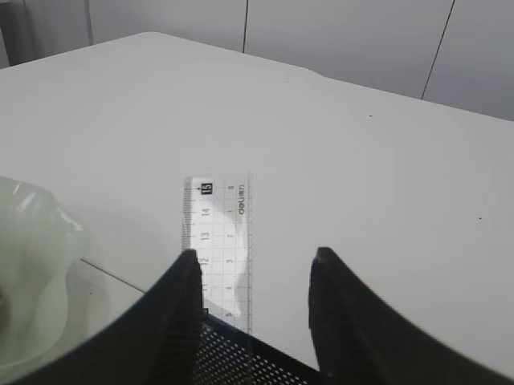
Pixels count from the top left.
<question>Along the gripper's pointing direction, how far is the fingertip plane from the ruler at (217, 222)?</question>
<answer>around 4.1 cm</answer>
<question>The ruler at (217, 222) — left of the gripper or not? (yes/no)</question>
<answer>yes</answer>
